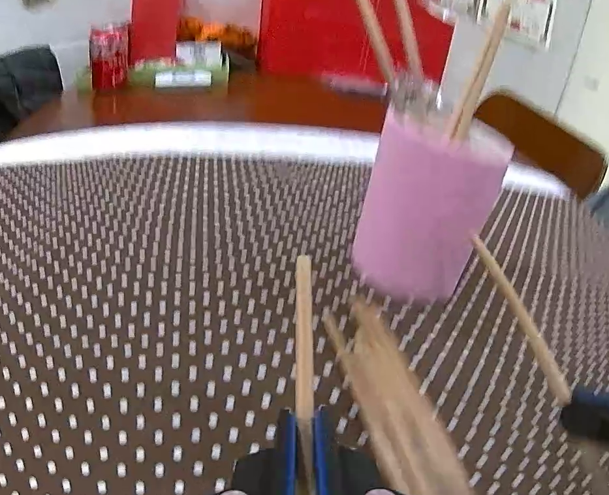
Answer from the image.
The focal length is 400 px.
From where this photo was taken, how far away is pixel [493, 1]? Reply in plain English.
The depth at pixel [493, 1] is 903 mm.
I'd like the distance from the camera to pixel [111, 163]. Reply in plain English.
From the viewpoint of this photo, pixel [111, 163] is 354 mm away.
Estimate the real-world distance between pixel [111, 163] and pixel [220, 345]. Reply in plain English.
Measured point to point, pixel [111, 163] and pixel [220, 345] are 248 mm apart.
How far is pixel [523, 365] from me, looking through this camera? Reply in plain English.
In this image, the depth of pixel [523, 365] is roughly 225 mm.
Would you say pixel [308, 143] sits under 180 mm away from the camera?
nope
